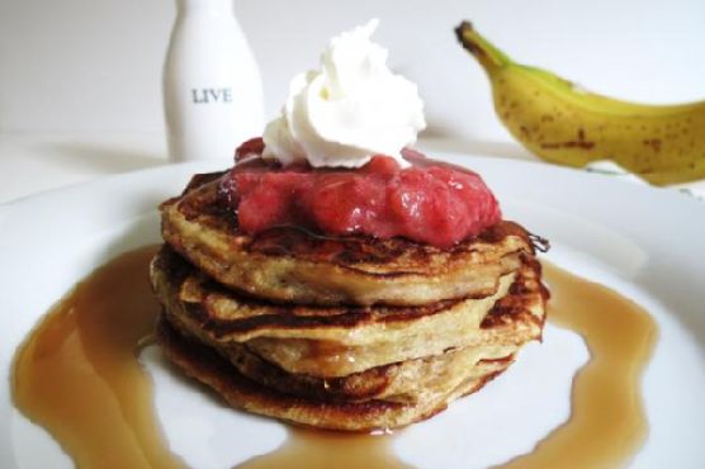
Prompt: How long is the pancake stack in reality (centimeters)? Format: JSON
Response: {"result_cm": 9.9}

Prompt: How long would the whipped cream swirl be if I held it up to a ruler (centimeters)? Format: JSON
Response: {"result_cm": 4.6}

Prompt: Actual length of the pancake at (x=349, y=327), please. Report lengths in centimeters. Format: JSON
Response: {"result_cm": 9.5}

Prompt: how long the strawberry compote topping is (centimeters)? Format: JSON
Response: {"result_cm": 7.4}

